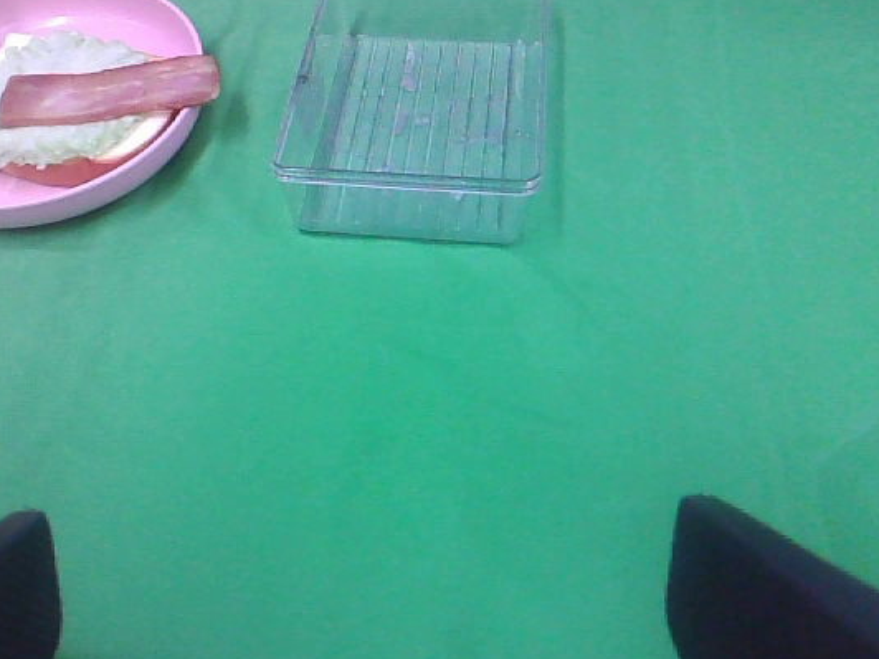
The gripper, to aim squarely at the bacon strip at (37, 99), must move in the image up.
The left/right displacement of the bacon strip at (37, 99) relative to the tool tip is 16 centimeters to the left.
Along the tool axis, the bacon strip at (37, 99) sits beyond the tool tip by 36 centimeters.
